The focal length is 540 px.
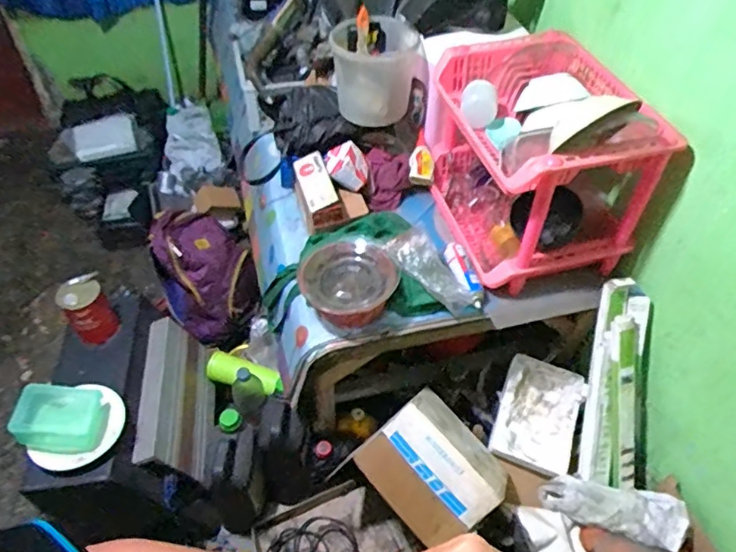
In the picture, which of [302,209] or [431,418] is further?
[302,209]

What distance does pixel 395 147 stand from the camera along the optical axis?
1423mm

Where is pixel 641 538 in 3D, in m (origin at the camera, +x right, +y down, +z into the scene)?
(0.570, 0.548, 1.150)

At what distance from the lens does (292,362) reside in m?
1.199

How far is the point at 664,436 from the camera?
121.1cm

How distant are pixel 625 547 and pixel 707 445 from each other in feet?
0.919

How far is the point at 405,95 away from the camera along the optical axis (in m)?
1.319

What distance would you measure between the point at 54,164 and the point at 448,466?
206.3 centimetres

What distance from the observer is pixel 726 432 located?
1060 millimetres

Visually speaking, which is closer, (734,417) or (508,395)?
(734,417)

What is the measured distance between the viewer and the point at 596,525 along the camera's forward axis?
1.177m

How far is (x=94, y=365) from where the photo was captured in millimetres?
1439

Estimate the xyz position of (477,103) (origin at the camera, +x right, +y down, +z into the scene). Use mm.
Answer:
(226, -356, 1136)

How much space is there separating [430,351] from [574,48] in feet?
2.516

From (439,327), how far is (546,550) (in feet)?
1.702

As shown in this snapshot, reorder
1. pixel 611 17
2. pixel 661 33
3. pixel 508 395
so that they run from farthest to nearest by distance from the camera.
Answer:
1. pixel 508 395
2. pixel 611 17
3. pixel 661 33

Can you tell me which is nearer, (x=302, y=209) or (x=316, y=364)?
(x=316, y=364)

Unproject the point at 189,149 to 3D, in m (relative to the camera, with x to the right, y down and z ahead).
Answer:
(-0.755, -0.536, 2.287)

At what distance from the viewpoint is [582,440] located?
4.098 feet

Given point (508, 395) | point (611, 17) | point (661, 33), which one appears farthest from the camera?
point (508, 395)

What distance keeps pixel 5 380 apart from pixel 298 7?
1587 mm

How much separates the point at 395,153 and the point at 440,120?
13.6cm

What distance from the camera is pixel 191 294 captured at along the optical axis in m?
1.635
